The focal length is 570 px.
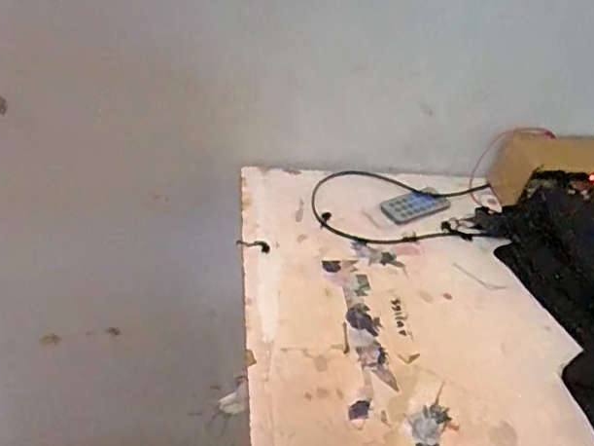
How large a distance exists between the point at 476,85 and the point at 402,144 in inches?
4.21

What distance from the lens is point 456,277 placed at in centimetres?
58.9

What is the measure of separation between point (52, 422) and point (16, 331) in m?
0.213

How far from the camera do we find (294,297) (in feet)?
1.781

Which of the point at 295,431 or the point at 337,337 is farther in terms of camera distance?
the point at 337,337

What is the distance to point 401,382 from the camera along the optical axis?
491 millimetres

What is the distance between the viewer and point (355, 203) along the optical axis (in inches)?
25.60

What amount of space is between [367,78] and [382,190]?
135 millimetres

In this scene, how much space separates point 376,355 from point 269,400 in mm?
106

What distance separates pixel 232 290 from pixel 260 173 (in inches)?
11.72

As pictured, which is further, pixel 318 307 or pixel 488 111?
pixel 488 111

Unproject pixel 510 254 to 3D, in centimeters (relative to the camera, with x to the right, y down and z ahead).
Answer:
(23.1, 3.4, 61.3)

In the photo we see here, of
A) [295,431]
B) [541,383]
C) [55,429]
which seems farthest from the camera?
[55,429]

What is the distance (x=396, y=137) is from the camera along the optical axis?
0.681 m

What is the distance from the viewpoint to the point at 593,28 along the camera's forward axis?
63.5 centimetres

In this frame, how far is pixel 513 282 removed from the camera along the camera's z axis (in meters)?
0.592

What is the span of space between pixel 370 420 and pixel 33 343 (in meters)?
0.638

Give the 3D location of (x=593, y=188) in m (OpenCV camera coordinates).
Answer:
(0.345, -0.040, 0.660)

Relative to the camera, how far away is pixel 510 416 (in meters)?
0.473

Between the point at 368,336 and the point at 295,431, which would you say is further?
the point at 368,336

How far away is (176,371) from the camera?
40.49 inches

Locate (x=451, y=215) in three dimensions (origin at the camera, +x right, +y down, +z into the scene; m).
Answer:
(0.177, -0.008, 0.651)

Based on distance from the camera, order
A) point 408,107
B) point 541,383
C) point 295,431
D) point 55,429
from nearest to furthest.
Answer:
point 295,431
point 541,383
point 408,107
point 55,429
